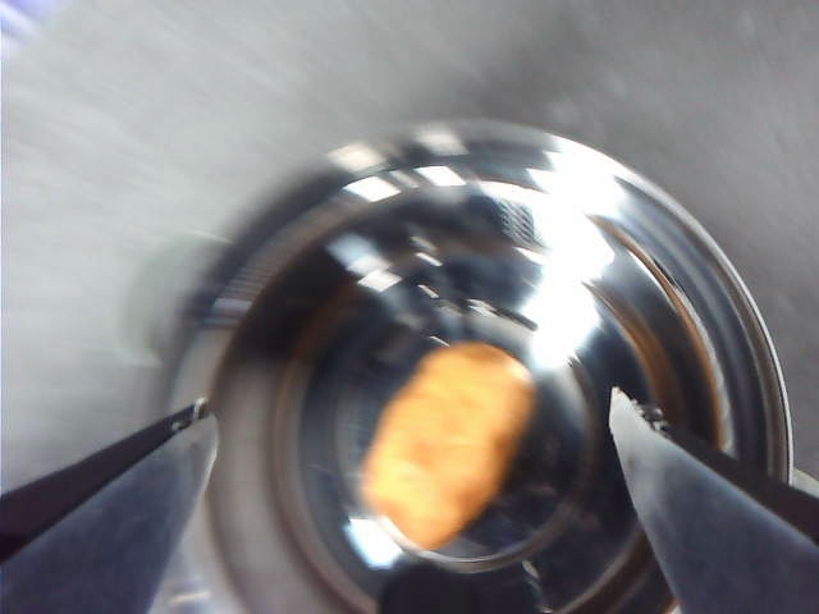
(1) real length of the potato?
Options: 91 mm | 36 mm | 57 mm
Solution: 91 mm
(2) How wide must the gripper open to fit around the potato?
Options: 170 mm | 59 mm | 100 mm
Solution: 59 mm
